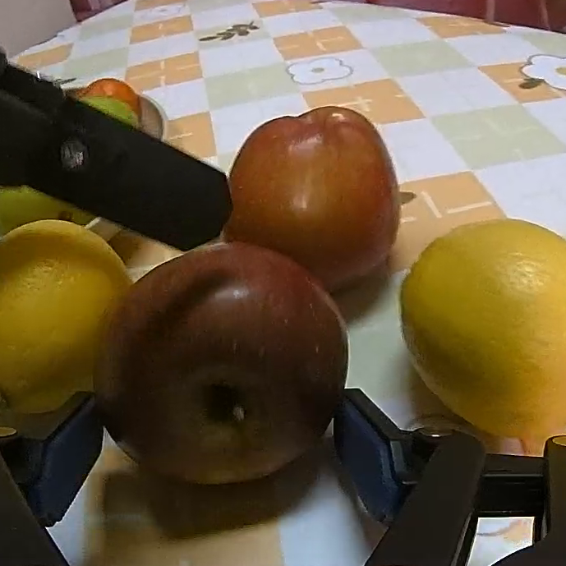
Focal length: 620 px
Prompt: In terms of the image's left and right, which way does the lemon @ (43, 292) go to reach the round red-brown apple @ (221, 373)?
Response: Right

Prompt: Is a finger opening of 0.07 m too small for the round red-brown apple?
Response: No

